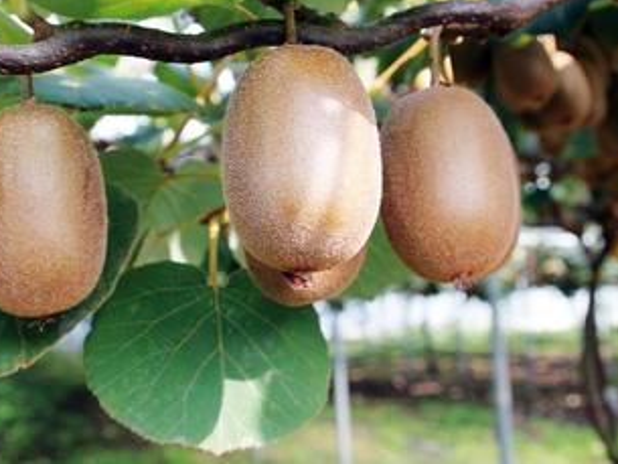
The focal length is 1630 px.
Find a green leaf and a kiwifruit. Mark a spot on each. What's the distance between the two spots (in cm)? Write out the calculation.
Green leaf: at (63, 96), depth ≈ 58.5 cm
Kiwifruit: at (302, 161), depth ≈ 46.5 cm
Offset across the image ≈ 9.2 cm
Depth offset = 58.5 - 46.5 = 12.0 cm
Straight-line distance = sqrt(offset across the image^2 + depth offset^2) = sqrt(9.2^2 + 12.0^2) = 15.1 cm
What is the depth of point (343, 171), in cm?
46.8
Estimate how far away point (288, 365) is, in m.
0.576
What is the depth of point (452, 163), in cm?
50.3
